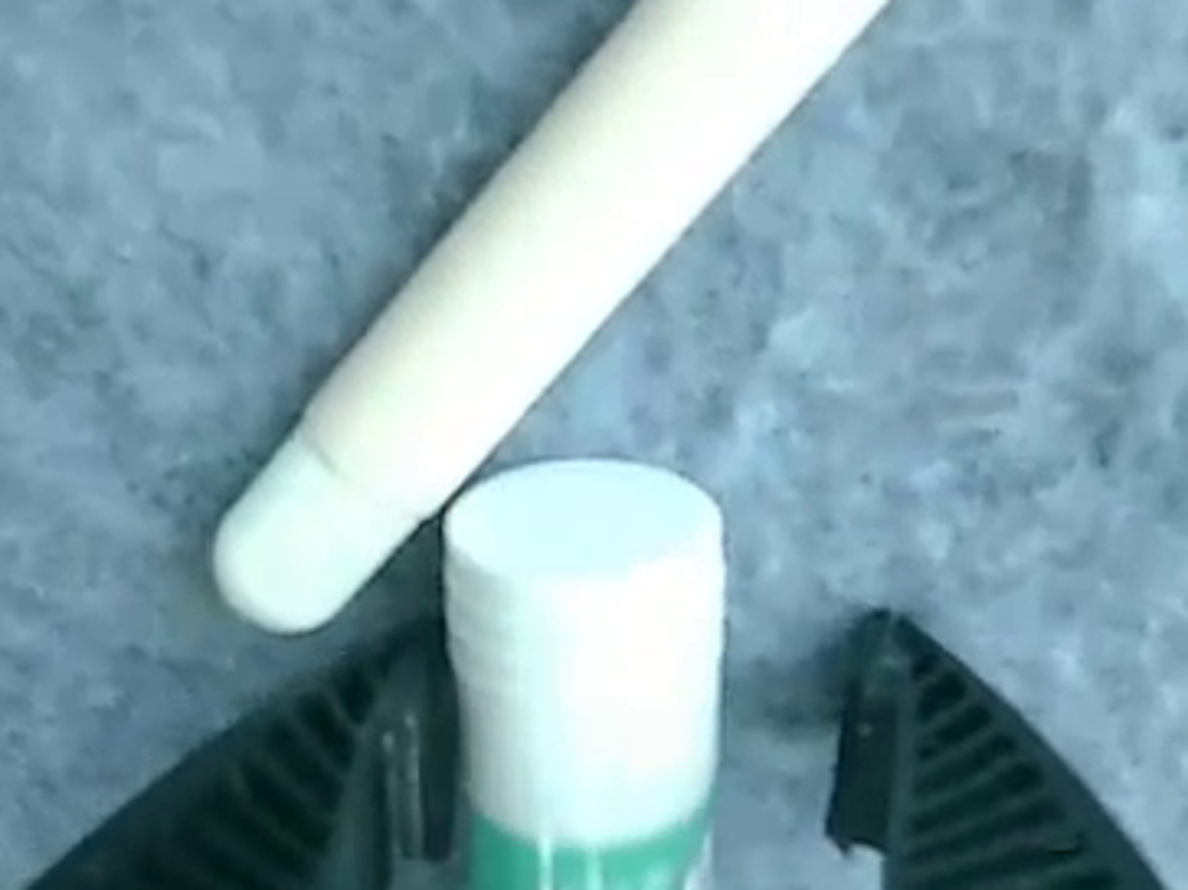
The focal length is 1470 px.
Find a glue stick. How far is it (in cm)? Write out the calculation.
Position in the image: (584, 567)
Edges: (472, 818), (708, 818)
Apparent size = 708 − 472 = 236 px
Real size ≈ 1.7 cm
Distance from the camera = focal length × real size ÷ apparent size = 1470 × 1.7 ÷ 236 = 10.6 cm
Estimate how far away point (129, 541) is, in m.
0.12
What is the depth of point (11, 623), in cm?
12.1
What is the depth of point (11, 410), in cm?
11.4
